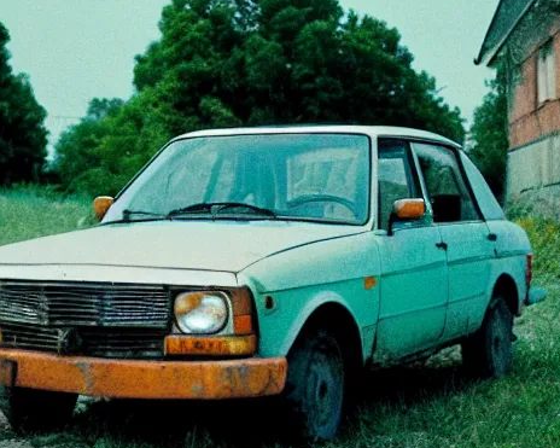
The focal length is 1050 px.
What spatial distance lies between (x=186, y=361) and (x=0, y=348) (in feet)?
3.37

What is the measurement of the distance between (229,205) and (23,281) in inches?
51.5

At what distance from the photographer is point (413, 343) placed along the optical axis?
6027 mm

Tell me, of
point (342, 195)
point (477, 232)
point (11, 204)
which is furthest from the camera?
point (11, 204)

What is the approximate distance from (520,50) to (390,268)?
58.7 ft

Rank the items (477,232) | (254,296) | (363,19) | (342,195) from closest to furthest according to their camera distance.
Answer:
(254,296) < (342,195) < (477,232) < (363,19)

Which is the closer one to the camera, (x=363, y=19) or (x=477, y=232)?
(x=477, y=232)

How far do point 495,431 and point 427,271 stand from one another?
1105 mm

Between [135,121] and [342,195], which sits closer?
[342,195]

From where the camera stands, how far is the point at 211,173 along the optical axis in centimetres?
610

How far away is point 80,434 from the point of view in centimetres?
551

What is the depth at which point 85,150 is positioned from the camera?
76.5 meters

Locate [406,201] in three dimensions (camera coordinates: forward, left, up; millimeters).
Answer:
(5617, -673, 122)

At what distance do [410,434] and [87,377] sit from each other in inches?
71.6

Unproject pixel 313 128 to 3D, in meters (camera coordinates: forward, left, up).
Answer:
(6.15, -0.19, 0.56)

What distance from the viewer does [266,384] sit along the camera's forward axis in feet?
15.0

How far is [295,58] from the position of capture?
4115cm

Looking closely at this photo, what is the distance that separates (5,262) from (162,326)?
97 centimetres

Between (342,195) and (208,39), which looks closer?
(342,195)

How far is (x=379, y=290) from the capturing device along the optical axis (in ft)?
18.4

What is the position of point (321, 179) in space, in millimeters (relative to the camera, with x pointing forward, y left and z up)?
(5874, -233, 250)

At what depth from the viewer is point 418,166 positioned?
21.3 ft

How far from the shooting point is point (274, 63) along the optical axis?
39.9 m
